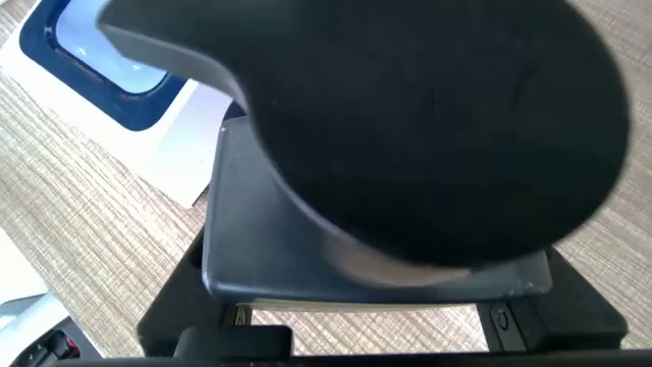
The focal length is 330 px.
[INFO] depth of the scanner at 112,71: 5.3 inches
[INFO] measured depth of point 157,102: 5.0 inches
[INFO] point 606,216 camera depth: 6.1 inches
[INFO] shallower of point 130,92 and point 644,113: point 130,92
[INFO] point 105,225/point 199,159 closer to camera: point 199,159
